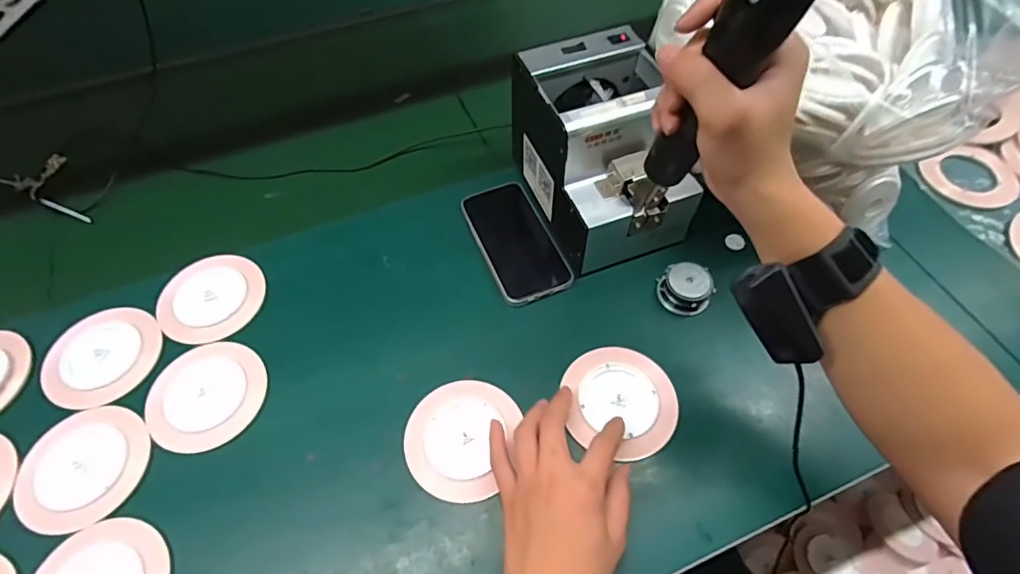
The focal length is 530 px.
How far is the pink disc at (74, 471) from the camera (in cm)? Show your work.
Edge pixels: (16, 515), (145, 424)
Real span ≈ 13.0 cm
Span in the image = √((145 - 16)² + (515 - 424)²) = 158 px
Distance from the camera = focal length · real span / span in the image = 530 · 13.0 / 158 = 43.6 cm
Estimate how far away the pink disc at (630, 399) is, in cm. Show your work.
Edge pixels: (560, 384), (673, 384)
Real span ≈ 9.9 cm
Span in the image = 673 - 560 = 113 px
Distance from the camera = focal length · real span / span in the image = 530 · 9.9 / 113 = 46.4 cm
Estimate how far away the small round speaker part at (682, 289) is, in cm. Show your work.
Edge pixels: (655, 289), (715, 289)
Real span ≈ 5.8 cm
Span in the image = 715 - 655 = 60 px
Distance from the camera = focal length · real span / span in the image = 530 · 5.8 / 60 = 51.2 cm
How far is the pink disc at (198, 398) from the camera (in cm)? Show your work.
Edge pixels: (146, 398), (265, 398)
Real span ≈ 10.5 cm
Span in the image = 265 - 146 = 119 px
Distance from the camera = focal length · real span / span in the image = 530 · 10.5 / 119 = 46.8 cm
